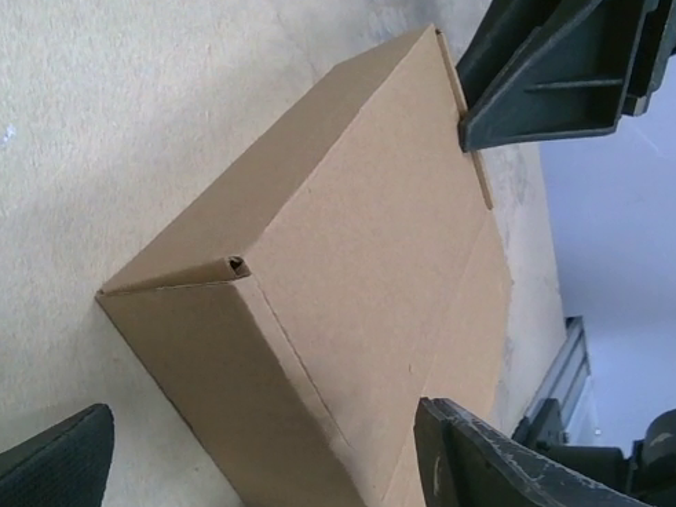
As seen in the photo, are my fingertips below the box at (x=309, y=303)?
Yes

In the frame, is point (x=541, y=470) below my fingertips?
Yes

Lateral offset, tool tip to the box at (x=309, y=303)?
Right by 0.9 cm

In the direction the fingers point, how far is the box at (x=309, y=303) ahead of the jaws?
1.8 cm

